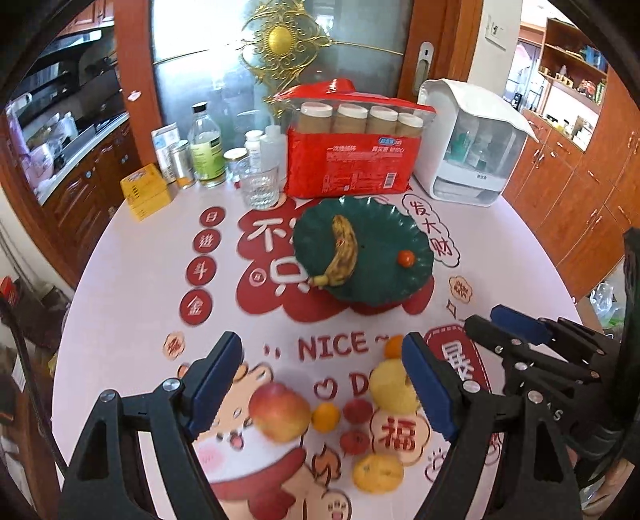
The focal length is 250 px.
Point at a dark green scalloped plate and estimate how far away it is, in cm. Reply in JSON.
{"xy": [379, 282], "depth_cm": 37.0}
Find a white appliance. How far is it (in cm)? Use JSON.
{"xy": [472, 145], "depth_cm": 41.9}
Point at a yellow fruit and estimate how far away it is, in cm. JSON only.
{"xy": [376, 473], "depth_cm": 17.7}
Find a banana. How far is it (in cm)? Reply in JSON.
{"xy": [341, 268], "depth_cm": 34.1}
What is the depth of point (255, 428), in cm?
24.0
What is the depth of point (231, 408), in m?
0.25
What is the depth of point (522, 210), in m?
1.52
